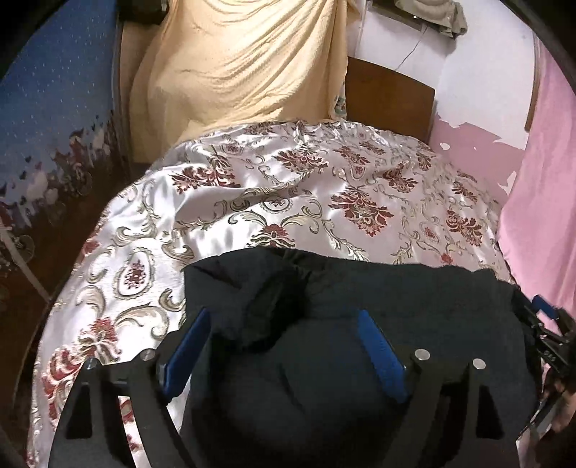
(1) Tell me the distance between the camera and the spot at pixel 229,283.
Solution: Looks like 21.8 cm.
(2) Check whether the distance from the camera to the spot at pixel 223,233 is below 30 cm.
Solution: no
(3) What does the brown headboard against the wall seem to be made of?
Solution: Wood
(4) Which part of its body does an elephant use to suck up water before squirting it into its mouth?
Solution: Its trunk
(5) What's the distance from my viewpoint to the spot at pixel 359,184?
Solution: I'd say 57.8 cm.
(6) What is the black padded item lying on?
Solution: The black padded item is lying on a floral-patterned bedspread.
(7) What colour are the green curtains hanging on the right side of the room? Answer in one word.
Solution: Pink
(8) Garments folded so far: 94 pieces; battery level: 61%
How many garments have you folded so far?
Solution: 94 pieces
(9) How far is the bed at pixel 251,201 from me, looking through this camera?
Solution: 41.9 cm.
